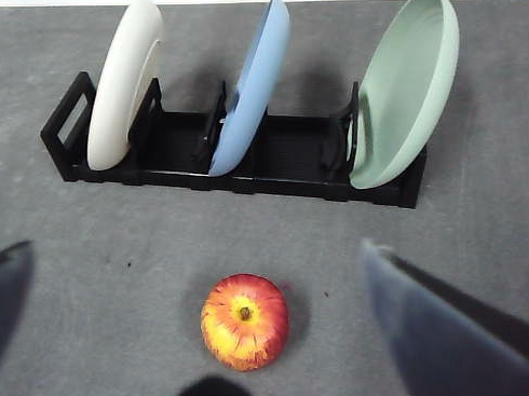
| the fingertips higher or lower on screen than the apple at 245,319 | Higher. |
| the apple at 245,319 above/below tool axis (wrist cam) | Down 180 mm. |
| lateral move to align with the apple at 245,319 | Right 29 mm. |
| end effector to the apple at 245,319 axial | 191 mm. |
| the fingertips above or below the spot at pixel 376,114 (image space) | Below. |
